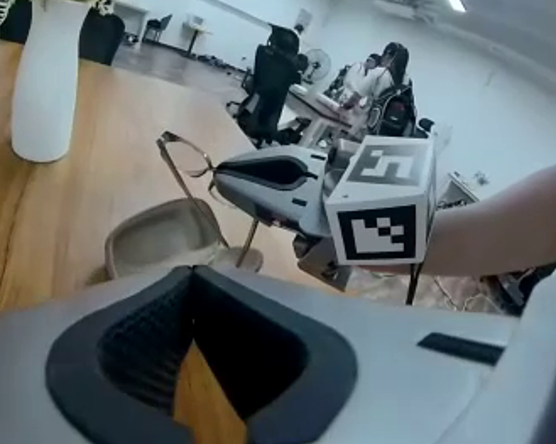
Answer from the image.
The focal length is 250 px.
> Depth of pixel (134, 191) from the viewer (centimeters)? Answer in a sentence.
From where the picture was taken, pixel (134, 191) is about 34.5 centimeters away.
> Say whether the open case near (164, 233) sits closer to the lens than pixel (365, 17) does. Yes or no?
yes
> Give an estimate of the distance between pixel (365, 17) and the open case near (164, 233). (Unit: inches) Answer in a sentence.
The segment joining pixel (365, 17) and the open case near (164, 233) has a length of 271.5 inches.
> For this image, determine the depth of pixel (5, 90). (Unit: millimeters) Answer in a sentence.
Along the camera's viewing axis, pixel (5, 90) is 269 millimeters out.
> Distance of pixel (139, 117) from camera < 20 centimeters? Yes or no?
no
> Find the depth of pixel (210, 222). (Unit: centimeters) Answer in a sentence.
Pixel (210, 222) appears at a camera distance of 33.5 centimeters.
